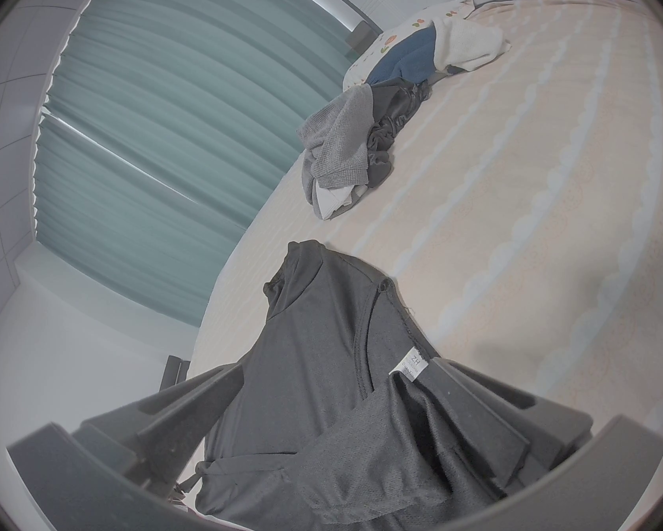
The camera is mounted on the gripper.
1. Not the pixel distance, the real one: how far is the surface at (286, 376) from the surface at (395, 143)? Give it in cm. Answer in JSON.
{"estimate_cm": 40.6}
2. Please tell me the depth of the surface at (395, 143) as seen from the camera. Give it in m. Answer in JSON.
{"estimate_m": 0.316}
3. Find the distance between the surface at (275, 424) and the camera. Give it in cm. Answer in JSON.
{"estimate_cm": 22.7}
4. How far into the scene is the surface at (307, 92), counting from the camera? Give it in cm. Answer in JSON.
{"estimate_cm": 113.1}
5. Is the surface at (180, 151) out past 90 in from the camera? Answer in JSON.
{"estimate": false}
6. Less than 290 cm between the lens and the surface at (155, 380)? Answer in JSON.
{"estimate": true}
